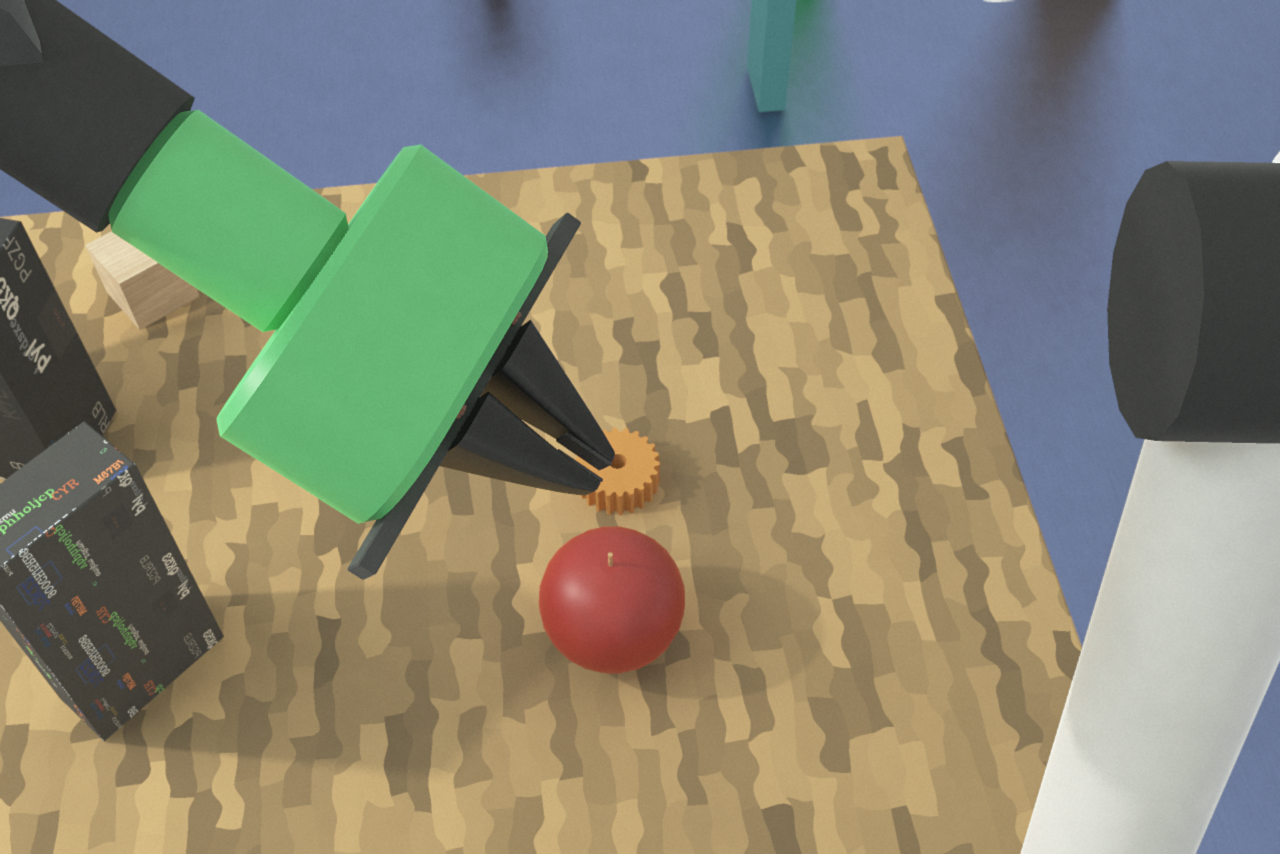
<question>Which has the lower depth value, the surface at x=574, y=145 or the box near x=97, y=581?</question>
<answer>The box near x=97, y=581, I think.</answer>
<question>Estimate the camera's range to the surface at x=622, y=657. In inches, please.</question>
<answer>About 29.5in from the camera.</answer>
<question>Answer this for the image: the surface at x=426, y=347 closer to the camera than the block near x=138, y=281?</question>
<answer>yes</answer>
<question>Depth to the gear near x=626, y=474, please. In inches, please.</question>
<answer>Its depth is about 33.4in.</answer>
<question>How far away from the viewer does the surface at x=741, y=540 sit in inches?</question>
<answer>33.3in.</answer>
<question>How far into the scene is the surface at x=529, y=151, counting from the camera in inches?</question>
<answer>The camera is 86.6in from the surface at x=529, y=151.</answer>
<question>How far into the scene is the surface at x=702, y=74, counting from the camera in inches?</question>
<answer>Its depth is about 90.9in.</answer>
